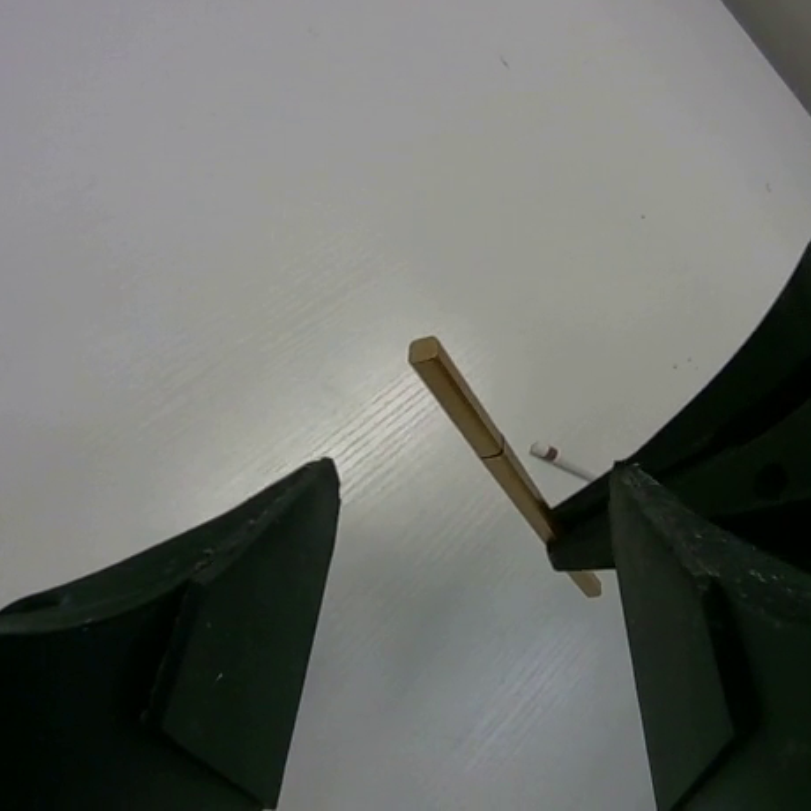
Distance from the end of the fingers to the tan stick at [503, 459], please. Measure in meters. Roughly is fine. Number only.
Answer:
0.03
